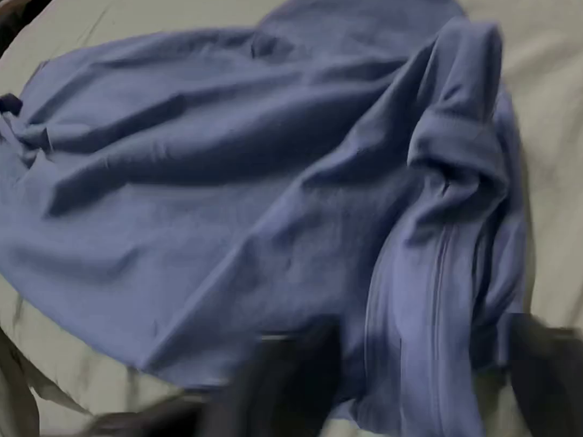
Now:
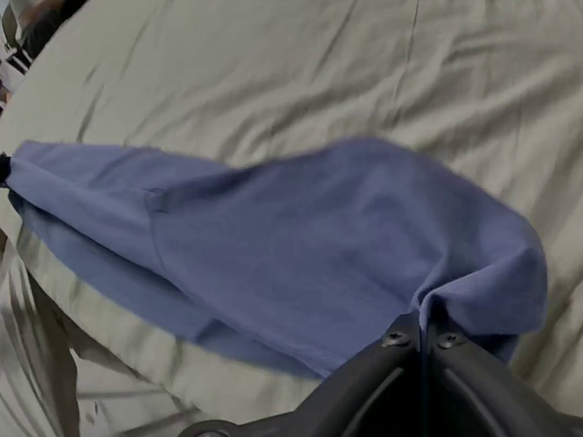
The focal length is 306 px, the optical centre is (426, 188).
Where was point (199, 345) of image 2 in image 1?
[154, 377]
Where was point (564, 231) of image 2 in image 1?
[582, 202]
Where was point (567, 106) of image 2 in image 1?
[562, 78]
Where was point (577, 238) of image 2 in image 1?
out of view
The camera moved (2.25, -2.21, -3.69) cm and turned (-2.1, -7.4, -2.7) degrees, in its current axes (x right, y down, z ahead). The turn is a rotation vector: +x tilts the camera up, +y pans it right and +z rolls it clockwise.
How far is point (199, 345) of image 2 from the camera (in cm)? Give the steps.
Same point in image 1: (154, 377)
Lens distortion: too large to triangulate
Depth ≈ 15.2 cm
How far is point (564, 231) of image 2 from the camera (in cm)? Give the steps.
Same point in image 1: (582, 202)
Lens distortion: too large to triangulate
Depth ≈ 19.8 cm
